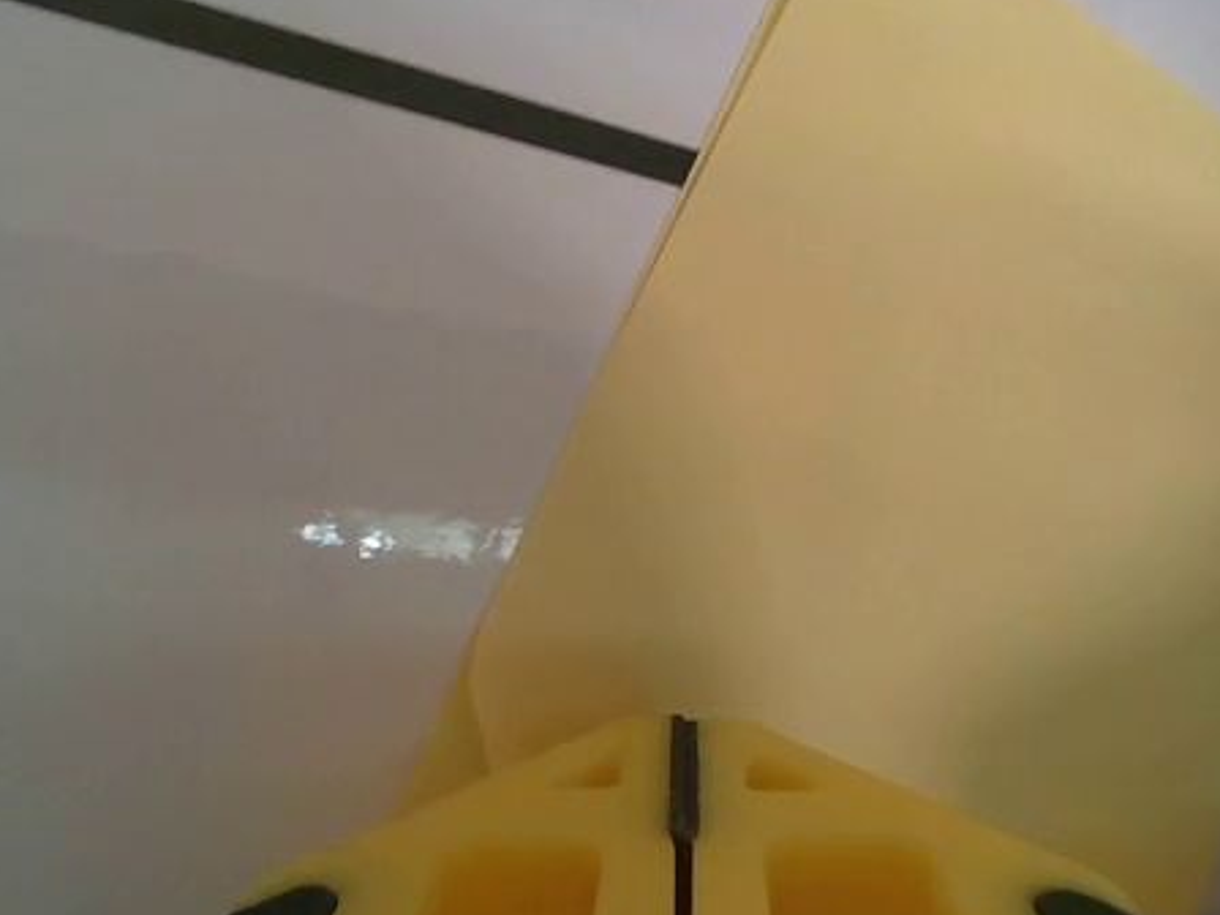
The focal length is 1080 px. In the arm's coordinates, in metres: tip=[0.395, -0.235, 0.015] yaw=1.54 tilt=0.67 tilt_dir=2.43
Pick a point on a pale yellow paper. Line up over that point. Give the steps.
Pale yellow paper: at (957, 461)
Where the gripper would land: (656, 752)
Error right in the picture ~ 0.034 m
Error up in the picture ~ 0.027 m
Picture right, in the arm's axes = (cos(yaw), sin(yaw)) = (cos(1.54), sin(1.54)) = (0.031, 1.000)
Picture up, in the arm's axes = (-sin(yaw), cos(yaw)) = (-1.000, 0.031)
Move = error right * picture right + error up * picture up = 0.034 * (0.031, 1.000) + 0.027 * (-1.000, 0.031) = (-0.026, 0.035) m
New position = tip + move = (0.395, -0.235) + (-0.026, 0.035) = (0.369, -0.200) m
Length of the move = sqrt((-0.026)**2 + 0.035**2) = 0.044 m
Lined up to begin with (within 0.02 m)? 0.044 >= 0.02, so no
